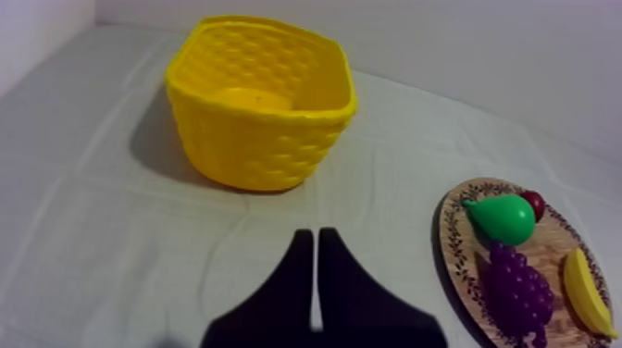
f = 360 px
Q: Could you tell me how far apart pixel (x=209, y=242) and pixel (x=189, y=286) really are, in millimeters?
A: Looks like 54 millimetres.
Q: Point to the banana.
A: (x=587, y=294)
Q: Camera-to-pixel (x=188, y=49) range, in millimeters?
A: Somewhere near 374 millimetres.
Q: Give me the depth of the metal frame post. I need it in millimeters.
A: There isn't a metal frame post in this view.
